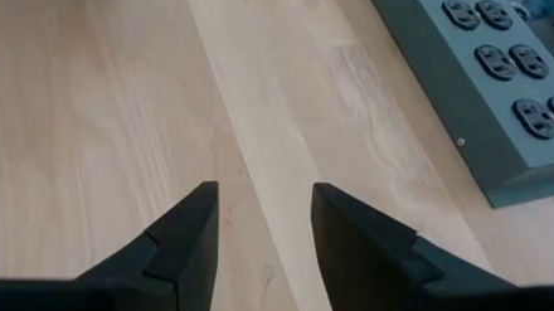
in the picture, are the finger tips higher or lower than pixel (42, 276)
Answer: Higher.
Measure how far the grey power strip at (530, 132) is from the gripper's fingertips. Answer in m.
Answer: Approximately 0.254 m.
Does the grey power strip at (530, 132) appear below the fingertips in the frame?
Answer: No.
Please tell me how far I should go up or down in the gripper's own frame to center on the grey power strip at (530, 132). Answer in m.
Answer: 0.046 m down.
